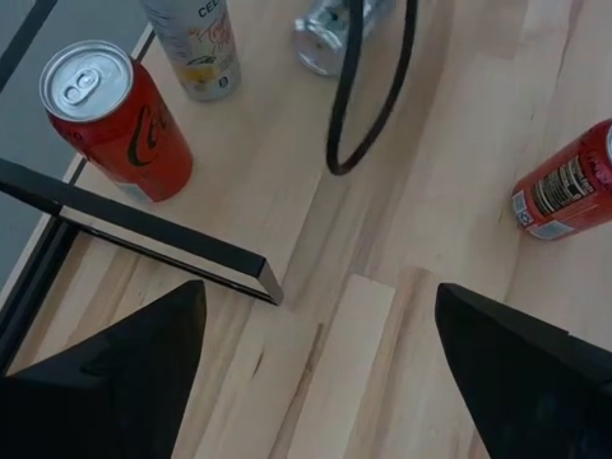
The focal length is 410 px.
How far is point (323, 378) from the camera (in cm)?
34.8
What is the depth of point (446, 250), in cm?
37.4
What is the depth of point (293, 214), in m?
0.34
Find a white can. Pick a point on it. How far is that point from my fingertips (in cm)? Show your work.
Where the fingertips would meet: at (332, 305), depth ≈ 11.0 cm
White can: at (189, 45), depth ≈ 29.7 cm
Forward = object depth - fingertip depth = 29.7 - 11.0 = 18.7 cm
Right of the fingertips ≈ -8.6 cm
Down from the fingertips ≈ -15.5 cm
Straight-line distance = √(forward² + right² + down²) = √(18.7² + (-8.6)² + (-15.5)²) = 25.8 cm
